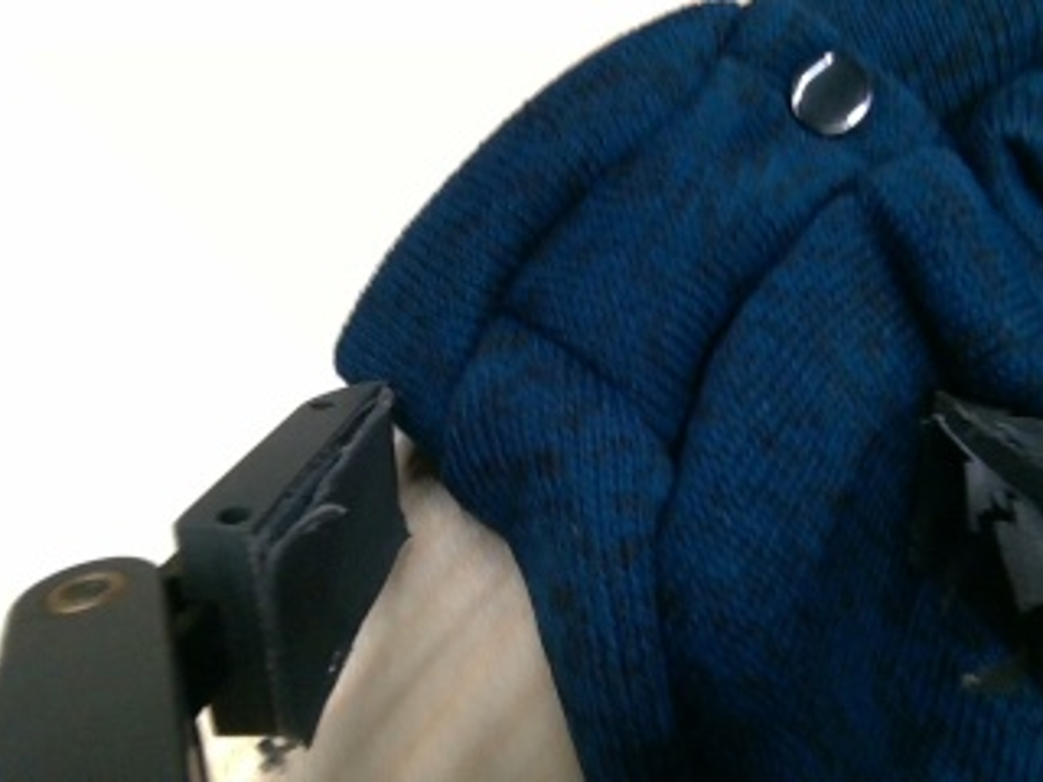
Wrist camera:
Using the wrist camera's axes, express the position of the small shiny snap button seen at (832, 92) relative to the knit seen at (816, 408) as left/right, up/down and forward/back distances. 0.007 meters right, 0.046 meters up, 0.015 meters forward
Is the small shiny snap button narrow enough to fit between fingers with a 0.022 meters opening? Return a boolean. True
